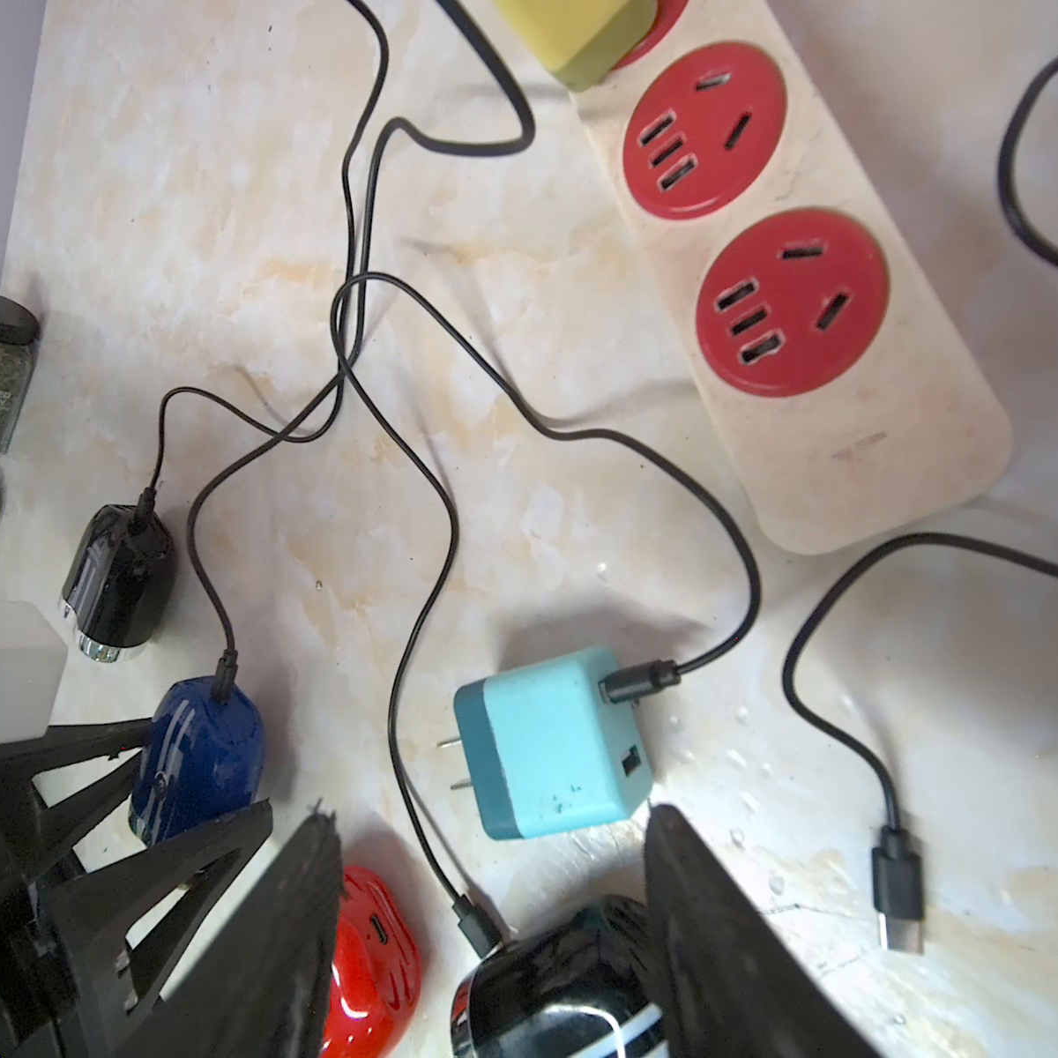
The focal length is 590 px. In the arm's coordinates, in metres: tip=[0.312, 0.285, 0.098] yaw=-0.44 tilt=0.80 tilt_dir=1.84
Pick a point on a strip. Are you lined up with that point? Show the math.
Strip: at (858, 439)
Where the gripper would land, going straight down: (670, 734)
Error right in the picture ≈ 0.050 m
Error up in the picture ≈ 0.067 m
Picture right, in the arm's axes = (cos(yaw), sin(yaw)) = (cos(-0.44), sin(-0.44)) = (0.905, -0.426)
Picture up, in the arm's axes = (-sin(yaw), cos(yaw)) = (0.426, 0.905)
Move = error right × picture right + error up × picture up = 0.050 × (0.905, -0.426) + 0.067 × (0.426, 0.905) = (0.074, 0.039) m
New position = tip + move = (0.312, 0.285) + (0.074, 0.039) = (0.386, 0.324) m
Length of the move = √(0.074² + 0.039²) = 0.084 m
Lined up (within 0.02 m)? 0.084 ≥ 0.02, so no
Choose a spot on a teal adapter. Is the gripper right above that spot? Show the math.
Teal adapter: at (555, 742)
Where the gripper would land, going straight down: (670, 734)
Error right in the picture ≈ -0.023 m
Error up in the picture ≈ -0.001 m
Picture right, in the arm's axes = (cos(yaw), sin(yaw)) = (cos(-0.44), sin(-0.44)) = (0.905, -0.426)
Picture up, in the arm's axes = (-sin(yaw), cos(yaw)) = (0.426, 0.905)
Move = error right × picture right + error up × picture up = -0.023 × (0.905, -0.426) + (-0.001) × (0.426, 0.905) = (-0.021, 0.009) m
New position = tip + move = (0.312, 0.285) + (-0.021, 0.009) = (0.291, 0.294) m
Length of the move = √((-0.021)² + 0.009²) = 0.023 m
Lined up (within 0.02 m)? 0.023 ≥ 0.02, so no
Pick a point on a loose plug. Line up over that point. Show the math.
Loose plug: at (894, 881)
Where the gripper would land, going straight down: (670, 734)
Error right in the picture ≈ 0.050 m
Error up in the picture ≈ -0.023 m
Picture right, in the arm's axes = (cos(yaw), sin(yaw)) = (cos(-0.44), sin(-0.44)) = (0.905, -0.426)
Picture up, in the arm's axes = (-sin(yaw), cos(yaw)) = (0.426, 0.905)
Move = error right × picture right + error up × picture up = 0.050 × (0.905, -0.426) + (-0.023) × (0.426, 0.905) = (0.035, -0.042) m
New position = tip + move = (0.312, 0.285) + (0.035, -0.042) = (0.347, 0.243) m
Length of the move = √(0.035² + (-0.042)²) = 0.055 m
Lined up to begin with (within 0.02 m)? 0.055 ≥ 0.02, so no
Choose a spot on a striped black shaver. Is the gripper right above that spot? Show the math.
Striped black shaver: at (547, 1009)
Where the gripper would land, going straight down: (670, 734)
Error right in the picture ≈ -0.025 m
Error up in the picture ≈ -0.062 m
Picture right, in the arm's axes = (cos(yaw), sin(yaw)) = (cos(-0.44), sin(-0.44)) = (0.905, -0.426)
Picture up, in the arm's axes = (-sin(yaw), cos(yaw)) = (0.426, 0.905)
Move = error right × picture right + error up × picture up = -0.025 × (0.905, -0.426) + (-0.062) × (0.426, 0.905) = (-0.049, -0.045) m
New position = tip + move = (0.312, 0.285) + (-0.049, -0.045) = (0.263, 0.240) m
Length of the move = √((-0.049)² + (-0.045)²) = 0.067 m
Lined up (within 0.02 m)? 0.067 ≥ 0.02, so no
